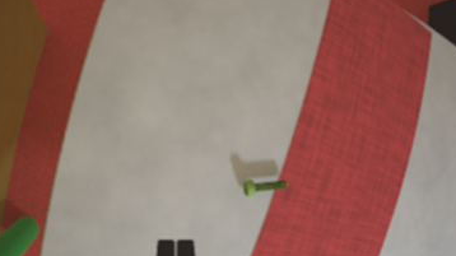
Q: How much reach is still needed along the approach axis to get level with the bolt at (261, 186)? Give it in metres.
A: 0.227 m.
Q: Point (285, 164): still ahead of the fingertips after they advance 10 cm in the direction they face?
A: Yes.
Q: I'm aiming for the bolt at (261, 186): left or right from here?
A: Right.
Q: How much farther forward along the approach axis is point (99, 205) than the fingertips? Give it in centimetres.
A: 20.6 cm.
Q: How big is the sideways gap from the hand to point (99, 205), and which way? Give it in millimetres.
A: 83 mm to the left.
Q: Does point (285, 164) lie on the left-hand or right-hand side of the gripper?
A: Right.
